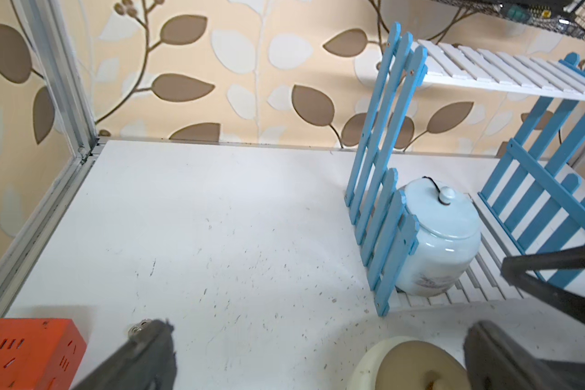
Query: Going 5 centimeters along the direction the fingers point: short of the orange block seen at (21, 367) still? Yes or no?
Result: yes
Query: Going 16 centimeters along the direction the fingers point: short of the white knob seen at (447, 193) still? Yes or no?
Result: yes
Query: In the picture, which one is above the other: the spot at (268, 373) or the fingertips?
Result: the fingertips
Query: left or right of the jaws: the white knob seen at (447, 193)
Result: right
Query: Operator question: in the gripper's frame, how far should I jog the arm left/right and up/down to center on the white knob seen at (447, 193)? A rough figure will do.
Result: right: 6 inches, down: 4 inches
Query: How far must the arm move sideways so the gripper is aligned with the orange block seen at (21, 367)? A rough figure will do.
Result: left: 10 inches
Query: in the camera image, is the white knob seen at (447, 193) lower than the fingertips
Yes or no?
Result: no
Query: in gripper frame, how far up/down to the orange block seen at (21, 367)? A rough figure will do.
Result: down: 7 inches
